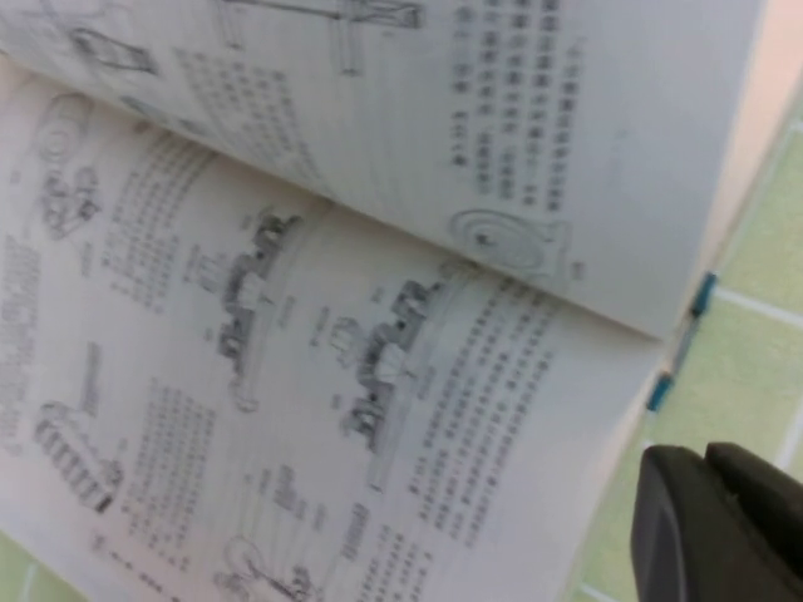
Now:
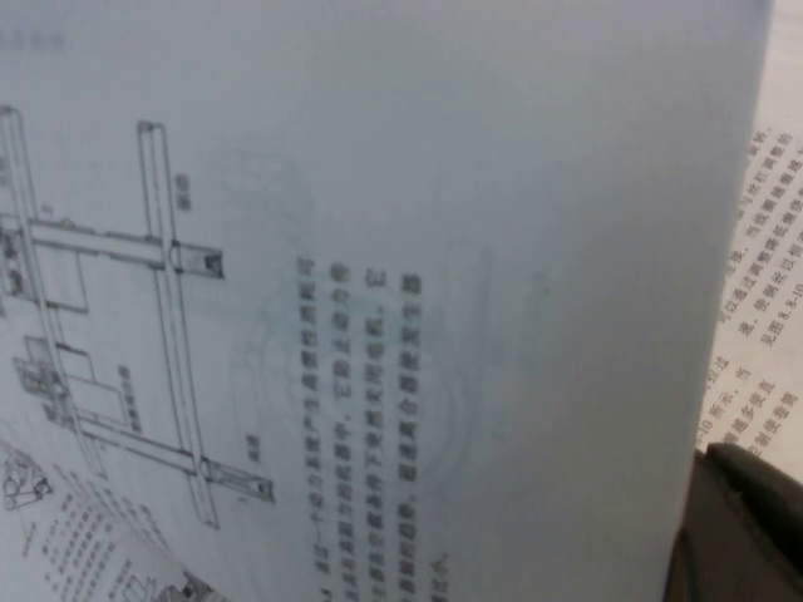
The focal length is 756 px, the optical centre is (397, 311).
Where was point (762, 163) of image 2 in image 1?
out of view
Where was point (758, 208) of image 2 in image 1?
out of view
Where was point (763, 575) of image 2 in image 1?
on the gripper
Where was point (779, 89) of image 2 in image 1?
out of view
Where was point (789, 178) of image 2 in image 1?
out of view
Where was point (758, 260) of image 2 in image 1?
out of view
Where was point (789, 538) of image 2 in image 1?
on the gripper
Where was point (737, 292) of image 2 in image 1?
out of view
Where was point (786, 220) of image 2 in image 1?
out of view
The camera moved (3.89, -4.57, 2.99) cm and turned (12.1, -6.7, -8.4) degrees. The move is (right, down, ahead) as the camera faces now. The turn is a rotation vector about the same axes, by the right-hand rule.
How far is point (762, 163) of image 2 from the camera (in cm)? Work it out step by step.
Match in image 1: out of view, so can't triangulate
Estimated depth: about 19.8 cm
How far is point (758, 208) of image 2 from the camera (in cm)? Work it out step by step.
Match in image 1: out of view, so can't triangulate
Estimated depth: about 19.5 cm
